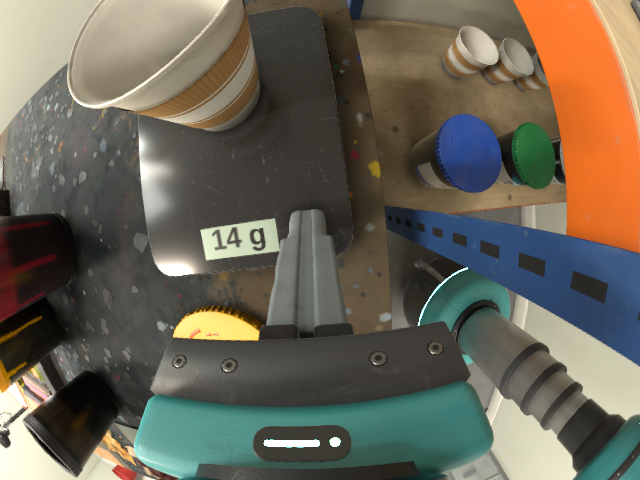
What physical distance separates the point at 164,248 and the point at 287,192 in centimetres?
11.3

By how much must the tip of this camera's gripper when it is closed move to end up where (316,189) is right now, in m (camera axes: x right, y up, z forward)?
(0.006, 0.023, 0.006)

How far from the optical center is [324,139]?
0.550ft

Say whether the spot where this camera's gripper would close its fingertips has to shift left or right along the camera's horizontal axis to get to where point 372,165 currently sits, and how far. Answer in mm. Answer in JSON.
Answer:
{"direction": "right", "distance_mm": 50}

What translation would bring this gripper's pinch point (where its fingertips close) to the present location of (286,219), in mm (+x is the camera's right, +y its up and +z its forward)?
(-16, 2, 9)

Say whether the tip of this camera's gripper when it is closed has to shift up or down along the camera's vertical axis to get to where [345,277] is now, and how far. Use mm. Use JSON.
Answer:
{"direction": "down", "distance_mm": 43}

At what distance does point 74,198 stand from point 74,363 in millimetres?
276

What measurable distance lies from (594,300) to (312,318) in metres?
0.115

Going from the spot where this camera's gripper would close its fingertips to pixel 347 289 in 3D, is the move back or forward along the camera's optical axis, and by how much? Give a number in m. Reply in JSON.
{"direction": "forward", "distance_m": 0.038}

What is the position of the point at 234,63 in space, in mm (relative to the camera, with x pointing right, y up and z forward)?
(-39, 81, 89)

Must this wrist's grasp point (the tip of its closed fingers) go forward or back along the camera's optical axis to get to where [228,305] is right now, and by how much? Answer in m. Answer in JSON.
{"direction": "forward", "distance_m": 0.039}

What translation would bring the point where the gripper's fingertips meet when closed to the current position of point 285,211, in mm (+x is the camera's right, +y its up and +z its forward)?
(-17, 8, 8)

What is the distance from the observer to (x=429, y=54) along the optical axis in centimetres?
39.4

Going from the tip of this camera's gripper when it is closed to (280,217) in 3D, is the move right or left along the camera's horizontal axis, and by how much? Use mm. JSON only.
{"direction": "left", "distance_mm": 20}

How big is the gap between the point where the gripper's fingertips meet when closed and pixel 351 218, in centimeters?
3.2

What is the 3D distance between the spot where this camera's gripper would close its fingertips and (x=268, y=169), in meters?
0.048

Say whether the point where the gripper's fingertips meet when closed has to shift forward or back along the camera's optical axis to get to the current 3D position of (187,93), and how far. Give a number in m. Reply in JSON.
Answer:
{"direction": "back", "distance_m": 0.086}

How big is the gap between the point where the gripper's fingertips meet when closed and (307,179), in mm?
31

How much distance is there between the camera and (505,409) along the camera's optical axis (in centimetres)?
102.8

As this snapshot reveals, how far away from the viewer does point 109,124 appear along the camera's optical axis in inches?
6.86
